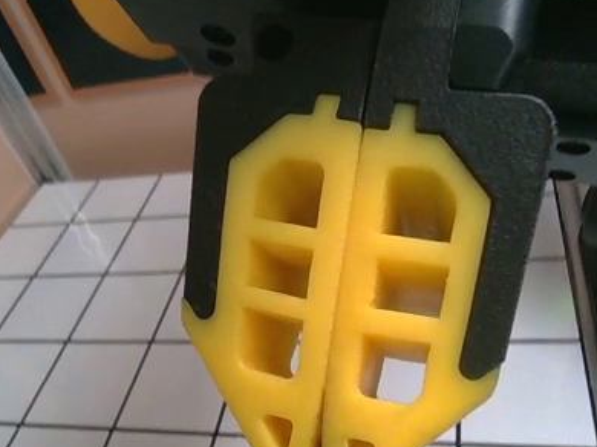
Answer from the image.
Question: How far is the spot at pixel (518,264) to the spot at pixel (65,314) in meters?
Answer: About 0.657 metres.

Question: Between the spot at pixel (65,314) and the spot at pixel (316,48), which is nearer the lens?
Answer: The spot at pixel (316,48).

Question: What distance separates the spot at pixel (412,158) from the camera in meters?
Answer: About 0.088 metres.

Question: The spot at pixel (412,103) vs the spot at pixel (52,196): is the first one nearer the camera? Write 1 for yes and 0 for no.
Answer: 1

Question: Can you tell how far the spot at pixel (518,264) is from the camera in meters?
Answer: About 0.084 metres.

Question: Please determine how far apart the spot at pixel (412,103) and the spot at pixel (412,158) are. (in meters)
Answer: About 0.008 metres.

